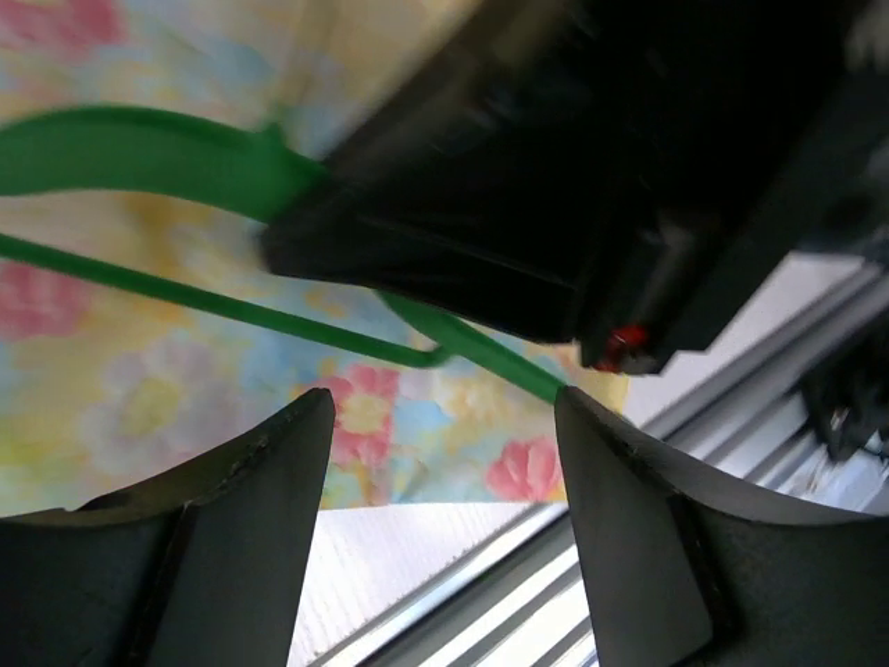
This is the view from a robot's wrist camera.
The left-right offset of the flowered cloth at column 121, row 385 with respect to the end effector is 113 mm left.
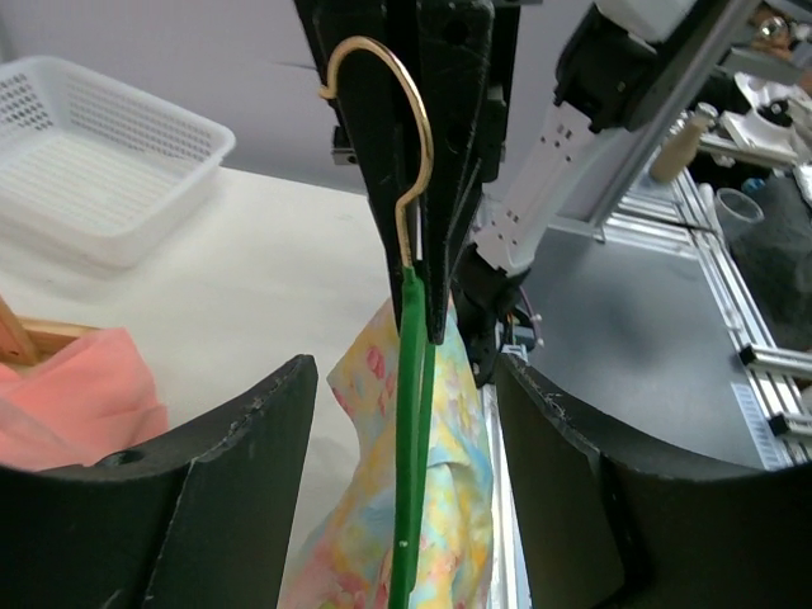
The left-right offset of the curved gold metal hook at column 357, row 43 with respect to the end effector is 13 mm left.
